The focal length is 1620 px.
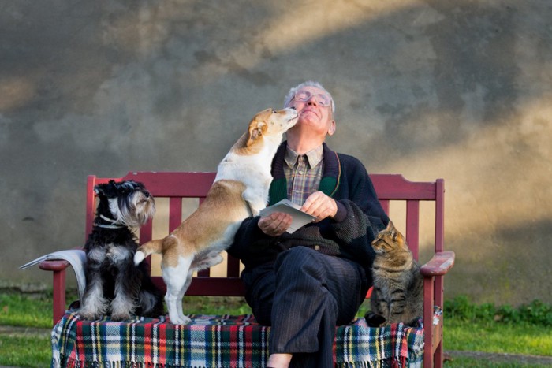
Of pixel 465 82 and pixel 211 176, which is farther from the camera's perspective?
pixel 465 82

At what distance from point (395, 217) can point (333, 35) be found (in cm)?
161

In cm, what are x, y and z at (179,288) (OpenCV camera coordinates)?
(-49, 52, 818)

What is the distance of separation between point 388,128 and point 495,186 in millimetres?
1000

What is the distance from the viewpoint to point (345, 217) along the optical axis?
802 centimetres

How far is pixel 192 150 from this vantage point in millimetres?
13734

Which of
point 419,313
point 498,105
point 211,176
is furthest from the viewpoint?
point 498,105

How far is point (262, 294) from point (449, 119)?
5675mm

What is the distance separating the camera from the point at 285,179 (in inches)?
348

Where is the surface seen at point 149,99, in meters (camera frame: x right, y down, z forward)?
(-1.07, -0.71, 13.74)

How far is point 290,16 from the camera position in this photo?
13625 mm

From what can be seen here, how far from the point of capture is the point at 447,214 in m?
13.3

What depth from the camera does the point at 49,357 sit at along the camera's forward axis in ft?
35.0

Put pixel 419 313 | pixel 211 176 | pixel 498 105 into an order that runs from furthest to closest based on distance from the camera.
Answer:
pixel 498 105, pixel 211 176, pixel 419 313

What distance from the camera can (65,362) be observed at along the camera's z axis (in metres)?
8.01

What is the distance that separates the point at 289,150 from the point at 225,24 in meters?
4.76

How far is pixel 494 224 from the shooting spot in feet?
43.8

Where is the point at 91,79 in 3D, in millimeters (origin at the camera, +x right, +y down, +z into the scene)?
(-1568, -886, 13828)

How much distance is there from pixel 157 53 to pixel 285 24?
112 cm

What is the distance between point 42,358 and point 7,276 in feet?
11.7

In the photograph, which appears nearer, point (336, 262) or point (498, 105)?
point (336, 262)

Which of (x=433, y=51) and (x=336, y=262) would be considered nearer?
(x=336, y=262)

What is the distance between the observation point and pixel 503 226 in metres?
13.3
